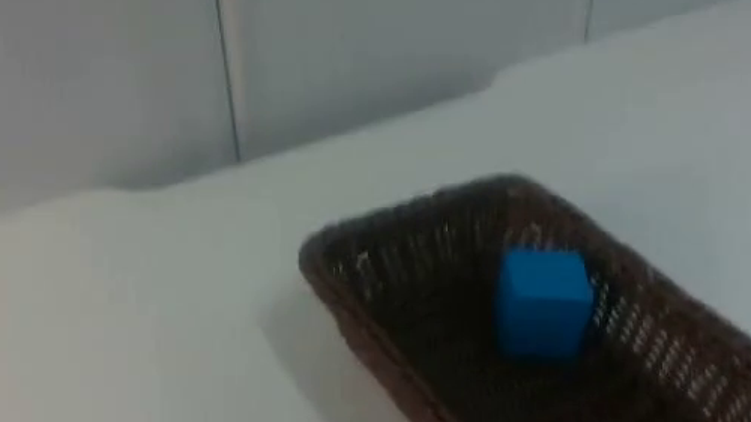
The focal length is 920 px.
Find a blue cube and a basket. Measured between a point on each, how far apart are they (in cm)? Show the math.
Blue cube: at (544, 301), depth ≈ 55.7 cm
Basket: at (397, 380), depth ≈ 50.2 cm
Offset across the image ≈ 10.1 cm
Depth offset = 55.7 - 50.2 = 5.5 cm
Distance = √(offset across the image² + depth offset²) = √(10.1² + 5.5²) = 11.5 cm
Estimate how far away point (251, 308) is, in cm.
64.9
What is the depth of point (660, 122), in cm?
84.0
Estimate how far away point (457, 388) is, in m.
0.573
